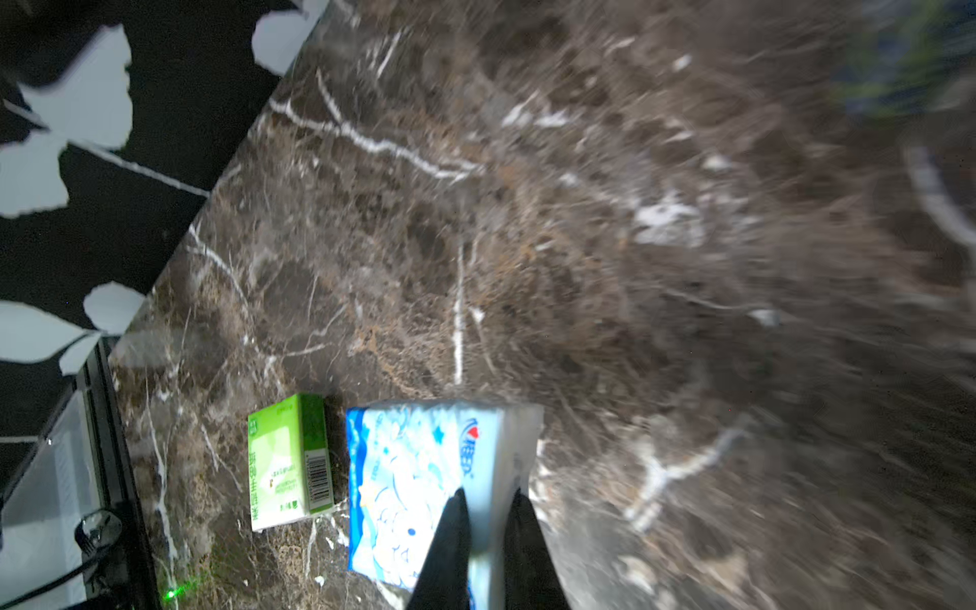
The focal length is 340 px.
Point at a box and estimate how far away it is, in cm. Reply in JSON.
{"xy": [290, 473], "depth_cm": 21.5}
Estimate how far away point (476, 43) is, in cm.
25.5
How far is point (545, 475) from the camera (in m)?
0.180
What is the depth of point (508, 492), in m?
0.090
